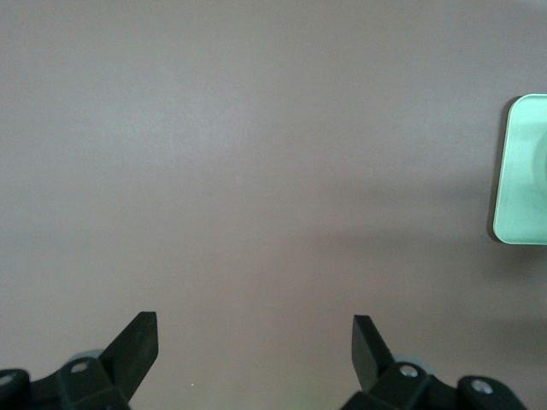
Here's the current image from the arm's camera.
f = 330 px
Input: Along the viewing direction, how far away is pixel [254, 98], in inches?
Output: 22.8
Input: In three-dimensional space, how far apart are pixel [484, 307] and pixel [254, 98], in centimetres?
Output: 58.6
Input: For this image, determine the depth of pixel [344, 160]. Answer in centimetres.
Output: 59.4
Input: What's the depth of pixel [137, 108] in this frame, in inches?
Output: 22.9
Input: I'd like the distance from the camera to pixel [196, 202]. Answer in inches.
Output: 23.9
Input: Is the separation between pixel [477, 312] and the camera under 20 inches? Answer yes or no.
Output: no
